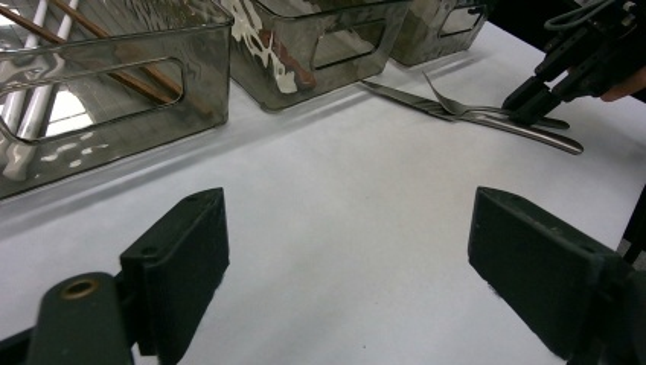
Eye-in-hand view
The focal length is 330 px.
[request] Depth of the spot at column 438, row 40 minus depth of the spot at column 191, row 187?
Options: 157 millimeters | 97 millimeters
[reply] 157 millimeters
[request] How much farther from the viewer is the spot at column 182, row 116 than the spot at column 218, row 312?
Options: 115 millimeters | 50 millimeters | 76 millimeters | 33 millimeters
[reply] 50 millimeters
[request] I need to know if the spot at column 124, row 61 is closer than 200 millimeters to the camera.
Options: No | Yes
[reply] Yes
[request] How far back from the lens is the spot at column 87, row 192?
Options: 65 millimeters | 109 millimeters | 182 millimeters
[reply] 182 millimeters
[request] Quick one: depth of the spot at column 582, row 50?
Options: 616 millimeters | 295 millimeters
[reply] 295 millimeters
